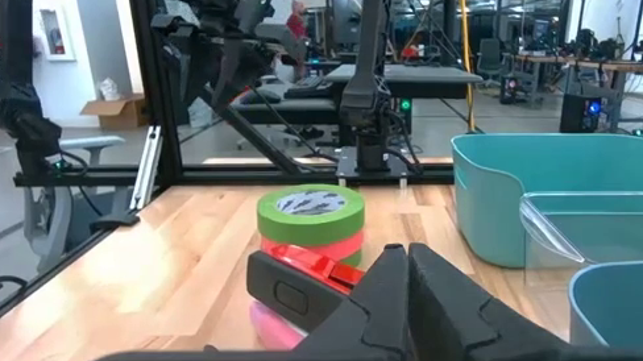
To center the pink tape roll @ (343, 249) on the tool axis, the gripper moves 3.9 centimetres to the left and 17.1 centimetres down.
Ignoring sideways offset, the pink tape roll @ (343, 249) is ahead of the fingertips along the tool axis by 32.0 centimetres.
